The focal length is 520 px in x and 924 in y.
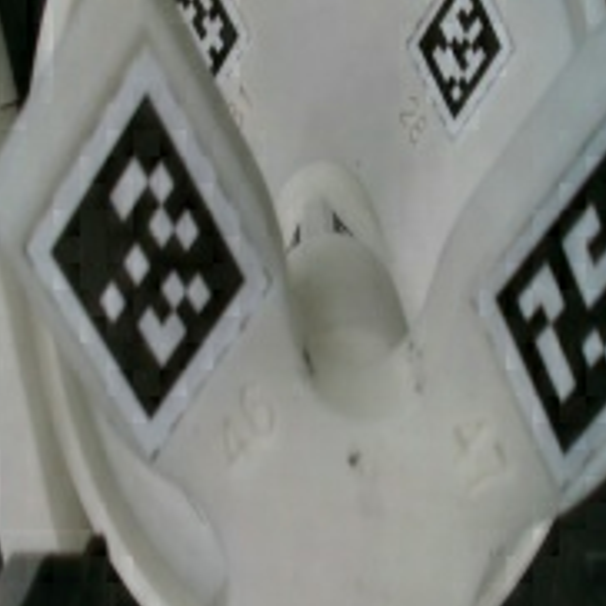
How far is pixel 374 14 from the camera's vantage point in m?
0.174

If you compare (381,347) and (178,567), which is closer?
(381,347)

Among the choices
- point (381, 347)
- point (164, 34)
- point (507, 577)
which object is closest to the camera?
point (164, 34)

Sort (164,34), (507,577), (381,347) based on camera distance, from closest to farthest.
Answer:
1. (164,34)
2. (381,347)
3. (507,577)

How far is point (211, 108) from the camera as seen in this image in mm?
71

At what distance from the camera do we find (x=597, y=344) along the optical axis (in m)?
0.077

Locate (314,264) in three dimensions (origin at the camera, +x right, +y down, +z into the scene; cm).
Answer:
(0.3, -0.5, 12.0)

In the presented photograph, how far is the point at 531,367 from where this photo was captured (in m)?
0.078

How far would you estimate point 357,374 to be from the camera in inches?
3.41

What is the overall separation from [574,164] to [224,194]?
0.048 meters

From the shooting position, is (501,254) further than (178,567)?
No

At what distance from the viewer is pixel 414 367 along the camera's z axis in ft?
0.263

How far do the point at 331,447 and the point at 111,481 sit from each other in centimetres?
14.7

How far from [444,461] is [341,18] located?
4.55 inches

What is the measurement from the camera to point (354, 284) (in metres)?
0.113

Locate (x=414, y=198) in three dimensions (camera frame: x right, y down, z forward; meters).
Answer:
(0.039, -0.021, 0.186)

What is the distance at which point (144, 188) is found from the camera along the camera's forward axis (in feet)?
0.235

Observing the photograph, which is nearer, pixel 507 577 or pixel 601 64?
pixel 601 64

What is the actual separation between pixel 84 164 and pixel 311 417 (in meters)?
0.037

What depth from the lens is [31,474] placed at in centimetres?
18.1

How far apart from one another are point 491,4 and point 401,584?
127 mm

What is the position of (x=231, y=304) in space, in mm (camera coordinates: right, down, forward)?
(-10, 0, 75)

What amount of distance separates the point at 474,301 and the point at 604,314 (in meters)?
0.019
